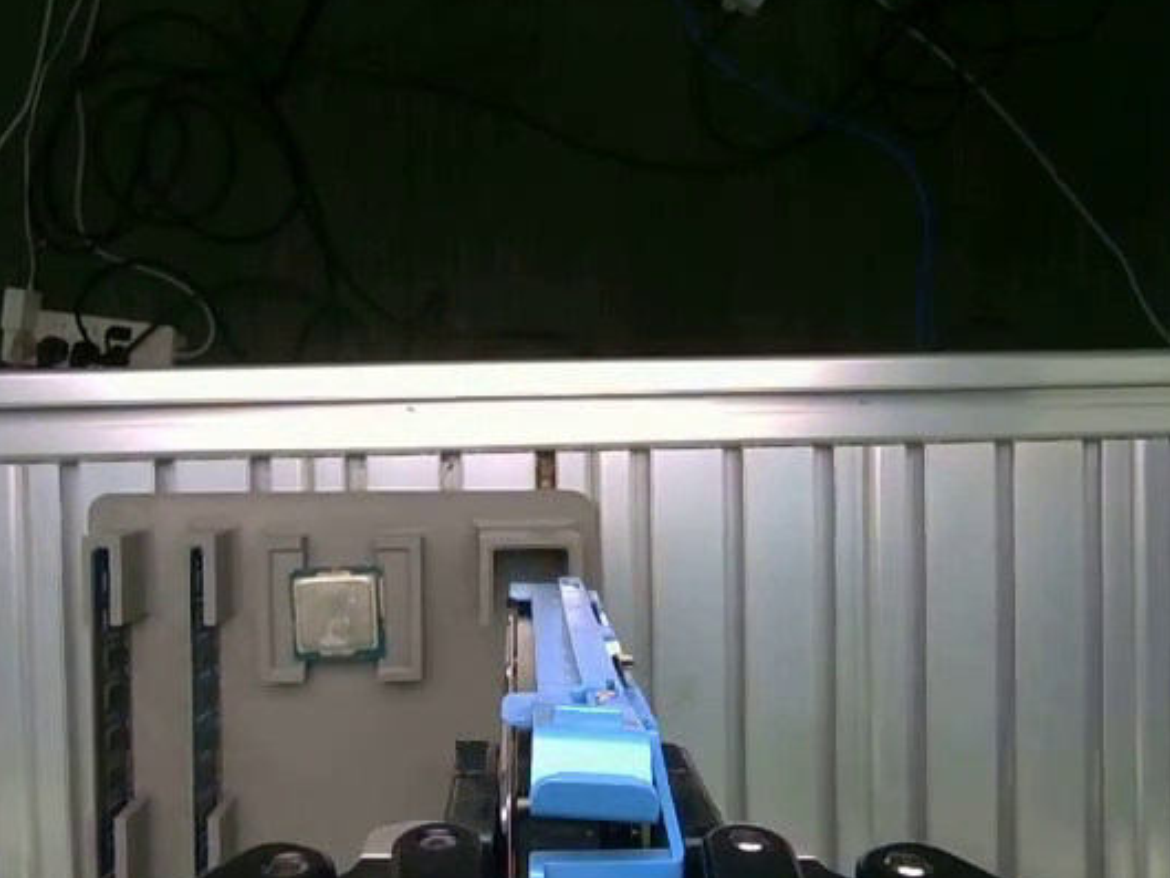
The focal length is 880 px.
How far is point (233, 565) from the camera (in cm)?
35.4
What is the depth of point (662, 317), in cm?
121.8
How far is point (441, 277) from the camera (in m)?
1.204
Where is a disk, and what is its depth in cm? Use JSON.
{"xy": [587, 750], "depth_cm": 12.9}
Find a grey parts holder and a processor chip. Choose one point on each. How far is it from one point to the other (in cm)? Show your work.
Grey parts holder: at (242, 531), depth ≈ 35.6 cm
Processor chip: at (339, 613), depth ≈ 34.8 cm
Difference in the image plane ≈ 5.2 cm
Depth difference = 35.6 - 34.8 = 0.8 cm
Straight-line distance = sqrt(difference in the image plane^2 + depth difference^2) = sqrt(5.2^2 + 0.8^2) = 5.3 cm
